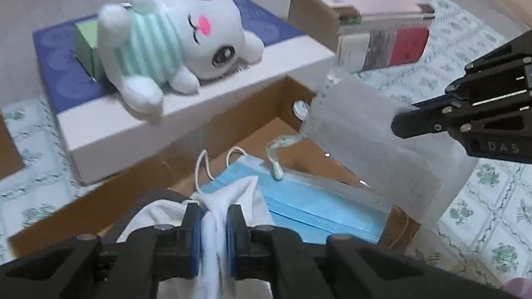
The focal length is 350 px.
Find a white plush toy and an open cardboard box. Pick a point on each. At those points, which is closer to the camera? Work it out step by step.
White plush toy: at (178, 35), depth ≈ 33.5 cm
Open cardboard box: at (286, 96), depth ≈ 40.8 cm
Compare the depths: 33.5 < 40.8
Closer to the camera: white plush toy
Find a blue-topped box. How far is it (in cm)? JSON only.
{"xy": [178, 120], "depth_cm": 36.2}
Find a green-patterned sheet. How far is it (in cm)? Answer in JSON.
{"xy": [508, 195], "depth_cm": 35.1}
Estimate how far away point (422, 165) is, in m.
0.223
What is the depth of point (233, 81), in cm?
39.1
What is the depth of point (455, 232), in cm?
31.8
